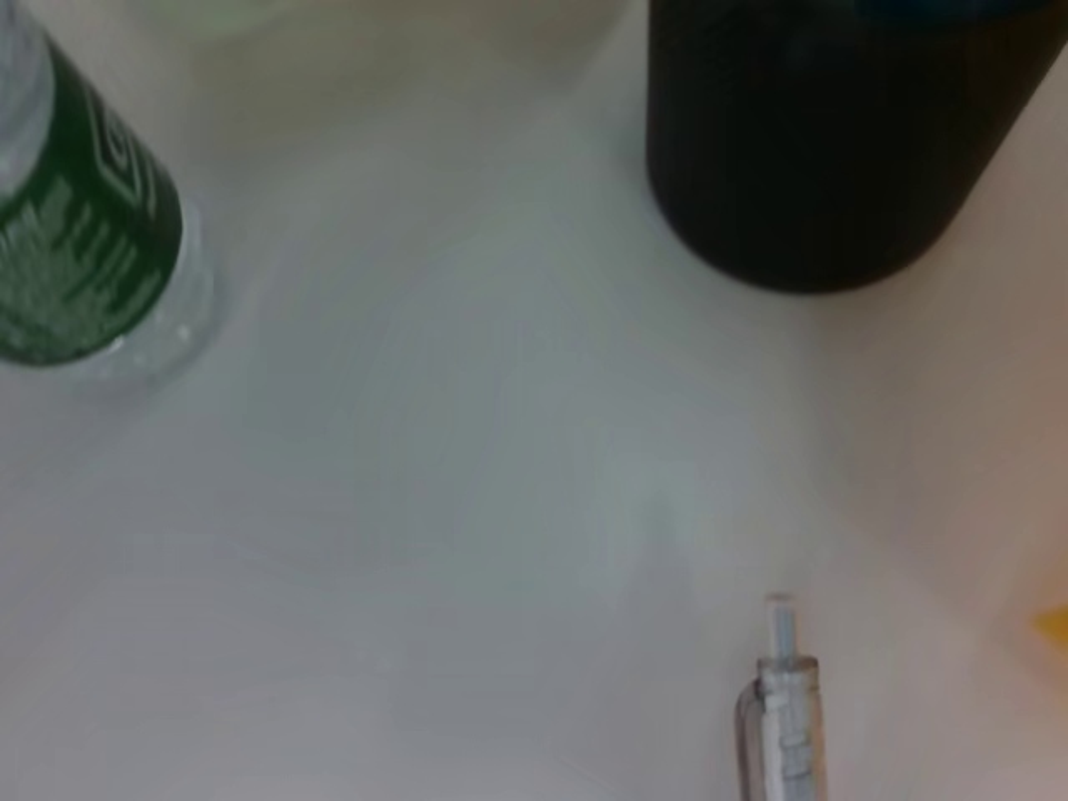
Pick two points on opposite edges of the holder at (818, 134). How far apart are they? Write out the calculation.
Actual size: about 7.4 cm
Edge pixels: (646, 146), (998, 146)
Size in the image = 998 - 646 = 352 px
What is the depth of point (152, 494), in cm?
24.5
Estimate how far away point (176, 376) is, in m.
0.253
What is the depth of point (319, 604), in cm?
23.4
